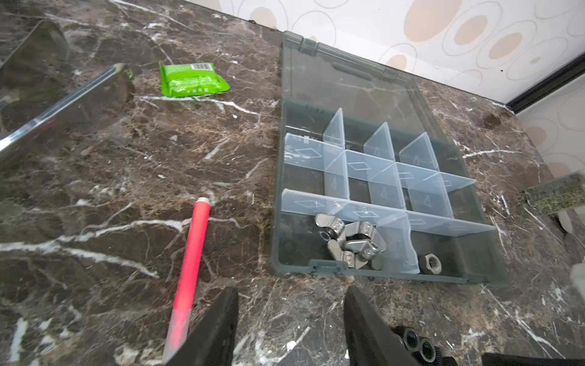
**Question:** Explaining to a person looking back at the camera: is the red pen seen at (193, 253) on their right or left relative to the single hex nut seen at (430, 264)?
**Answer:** right

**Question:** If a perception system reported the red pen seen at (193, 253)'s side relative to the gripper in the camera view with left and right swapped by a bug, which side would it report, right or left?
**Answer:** right

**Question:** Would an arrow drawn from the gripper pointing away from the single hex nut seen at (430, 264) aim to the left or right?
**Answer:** left

